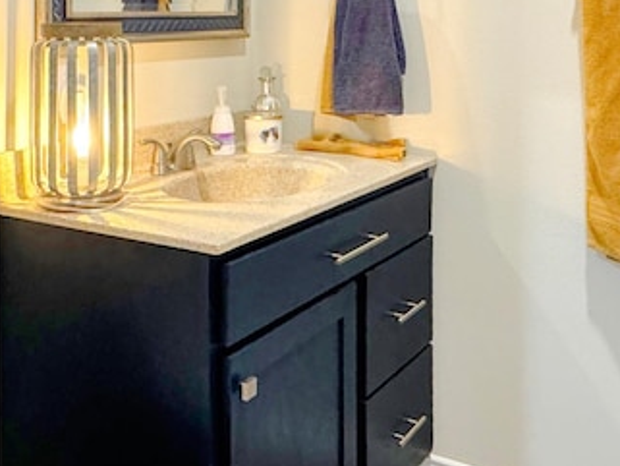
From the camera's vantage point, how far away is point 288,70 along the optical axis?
2.25m

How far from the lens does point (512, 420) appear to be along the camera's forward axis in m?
2.10

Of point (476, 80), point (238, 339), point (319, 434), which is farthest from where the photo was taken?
point (476, 80)

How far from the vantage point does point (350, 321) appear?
1.76 metres

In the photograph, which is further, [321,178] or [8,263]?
[321,178]

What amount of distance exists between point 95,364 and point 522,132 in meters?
1.07

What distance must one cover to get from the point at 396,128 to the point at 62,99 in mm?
893

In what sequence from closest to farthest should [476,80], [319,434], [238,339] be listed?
[238,339], [319,434], [476,80]

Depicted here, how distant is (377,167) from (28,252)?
780mm

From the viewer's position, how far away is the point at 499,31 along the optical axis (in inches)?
77.2

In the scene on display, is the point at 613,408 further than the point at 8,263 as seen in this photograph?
Yes

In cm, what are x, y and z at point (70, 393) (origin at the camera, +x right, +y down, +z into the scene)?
(-42, 28, 153)

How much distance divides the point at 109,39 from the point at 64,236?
0.37 m

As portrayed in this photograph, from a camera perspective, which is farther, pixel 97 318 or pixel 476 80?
pixel 476 80

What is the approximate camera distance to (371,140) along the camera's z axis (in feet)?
7.16

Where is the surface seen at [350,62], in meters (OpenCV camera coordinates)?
(0.10, -0.41, 2.07)

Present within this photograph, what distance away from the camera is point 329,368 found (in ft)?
5.60

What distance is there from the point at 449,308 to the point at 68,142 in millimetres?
1040

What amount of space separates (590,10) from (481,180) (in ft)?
1.52

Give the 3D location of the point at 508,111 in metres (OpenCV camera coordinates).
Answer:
(0.45, -0.28, 1.98)

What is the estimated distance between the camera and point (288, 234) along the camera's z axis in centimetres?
152

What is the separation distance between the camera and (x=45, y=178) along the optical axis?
155 cm

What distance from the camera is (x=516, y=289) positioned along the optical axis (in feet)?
6.69
